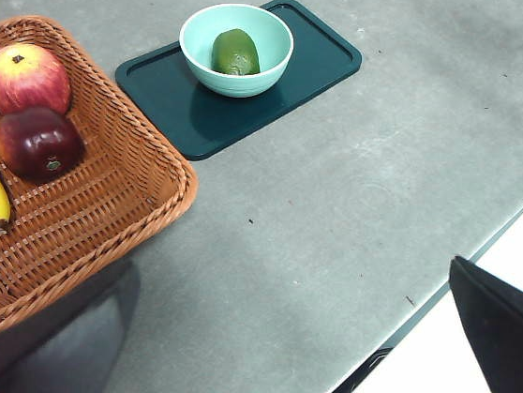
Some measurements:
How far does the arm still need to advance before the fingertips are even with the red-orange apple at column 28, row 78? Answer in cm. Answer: 27.5 centimetres
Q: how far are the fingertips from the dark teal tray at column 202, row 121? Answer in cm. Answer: 35.9 centimetres
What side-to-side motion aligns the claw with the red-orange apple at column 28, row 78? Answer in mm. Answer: 237 millimetres left
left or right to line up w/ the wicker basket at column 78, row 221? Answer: Left
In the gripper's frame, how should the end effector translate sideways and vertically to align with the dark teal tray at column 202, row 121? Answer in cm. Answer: 10.2 centimetres left, 4.2 centimetres down
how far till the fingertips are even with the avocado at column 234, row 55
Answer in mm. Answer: 367 millimetres
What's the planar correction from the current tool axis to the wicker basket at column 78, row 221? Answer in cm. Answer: 19.1 centimetres left, 10.3 centimetres down
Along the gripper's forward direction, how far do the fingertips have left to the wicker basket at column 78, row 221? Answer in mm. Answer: 228 millimetres
